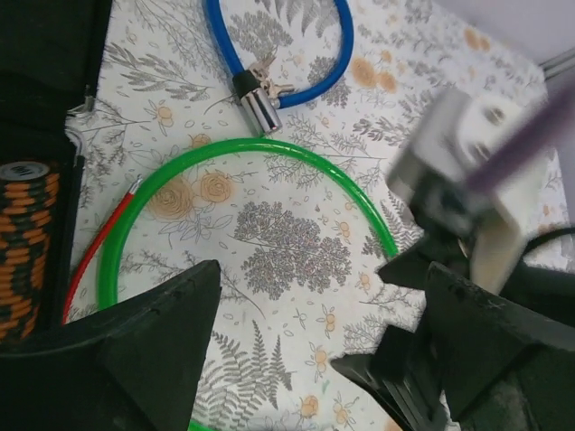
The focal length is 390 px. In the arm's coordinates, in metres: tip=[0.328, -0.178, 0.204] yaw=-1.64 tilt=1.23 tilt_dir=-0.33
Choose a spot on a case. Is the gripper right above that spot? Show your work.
Case: at (21, 45)
Spot straight below the gripper: (177, 299)
Offset right in the image ≈ -0.118 m
Offset up in the image ≈ 0.133 m
Image right, in the arm's axes = (cos(yaw), sin(yaw)) = (cos(-1.64), sin(-1.64)) = (-0.069, -0.998)
Image up, in the arm's axes = (-sin(yaw), cos(yaw)) = (0.998, -0.069)
Move = offset right × image right + offset up × image up = -0.118 × (-0.069, -0.998) + 0.133 × (0.998, -0.069) = (0.141, 0.109) m
New position = tip + move = (0.328, -0.178) + (0.141, 0.109) = (0.469, -0.069) m
Distance to move = √(0.141² + 0.109²) = 0.178 m
Lined up (within 0.02 m)? 0.178 ≥ 0.02, so no
